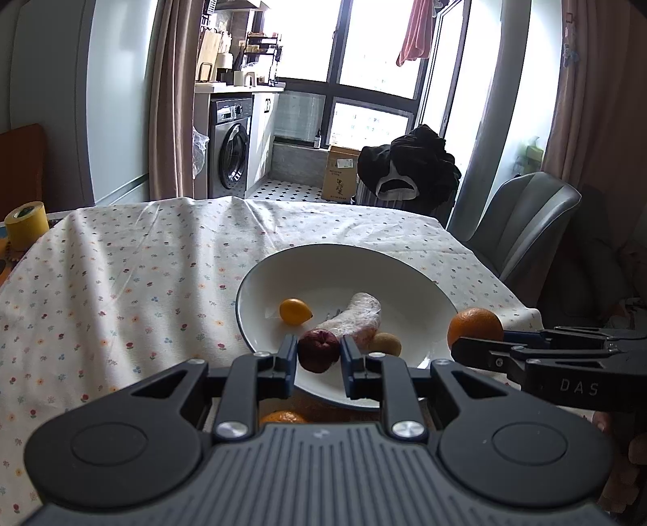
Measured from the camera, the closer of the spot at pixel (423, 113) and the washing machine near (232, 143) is the washing machine near (232, 143).
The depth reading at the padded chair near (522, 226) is 973 mm.
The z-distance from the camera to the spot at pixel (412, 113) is 2401 mm.
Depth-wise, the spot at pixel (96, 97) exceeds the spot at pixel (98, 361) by 411 mm.
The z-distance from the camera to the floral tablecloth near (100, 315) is 223 mm.
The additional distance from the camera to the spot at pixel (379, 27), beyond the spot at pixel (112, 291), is 1714 mm.
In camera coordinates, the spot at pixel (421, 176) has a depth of 1145 mm.
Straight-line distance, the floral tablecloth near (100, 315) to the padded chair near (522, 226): 1263 mm.
